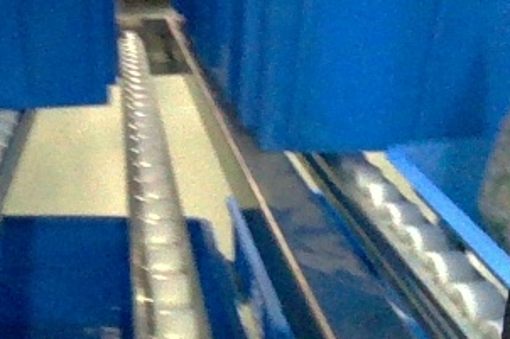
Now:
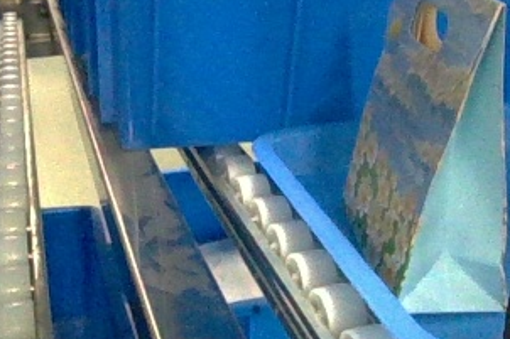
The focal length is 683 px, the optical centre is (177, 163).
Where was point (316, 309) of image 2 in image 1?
[456, 303]
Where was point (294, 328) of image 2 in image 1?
[430, 321]
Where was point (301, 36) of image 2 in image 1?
[438, 52]
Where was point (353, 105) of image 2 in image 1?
[486, 121]
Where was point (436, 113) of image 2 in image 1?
out of view
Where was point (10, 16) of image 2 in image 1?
[132, 35]
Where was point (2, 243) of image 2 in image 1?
[147, 231]
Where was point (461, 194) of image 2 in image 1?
out of view
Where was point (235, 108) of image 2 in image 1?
[369, 118]
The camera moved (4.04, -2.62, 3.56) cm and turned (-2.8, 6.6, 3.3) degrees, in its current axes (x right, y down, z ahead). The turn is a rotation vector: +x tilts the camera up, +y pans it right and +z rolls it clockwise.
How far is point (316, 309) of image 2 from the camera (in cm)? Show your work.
In image 1: (456, 303)
Lens distortion: small
Without the rotation = (456, 303) rotated by (2.8, -6.6, -3.3) degrees = (372, 250)
Shift in y = 250 - 309 = -59 px
Pixels from centre = 250 - 163 = 87 px
Depth = (focal length * move down - pixels from centre * move ahead) / shift = (683 * (-2.62) - 87 * 3.56) / (-59) = (-1789.46 - 309.72) / (-59) = -2099.18 / (-59) = 35.6 cm
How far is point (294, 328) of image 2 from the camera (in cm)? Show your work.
In image 1: (430, 321)
Lens distortion: small
Without the rotation = (430, 321) rotated by (2.8, -6.6, -3.3) degrees = (349, 269)
Shift in y = 269 - 328 = -59 px
Pixels from centre = 269 - 163 = 106 px
Depth = (focal length * move down - pixels from centre * move ahead) / shift = (683 * (-2.62) - 106 * 3.56) / (-59) = (-1789.46 - 377.36) / (-59) = -2166.82 / (-59) = 36.7 cm
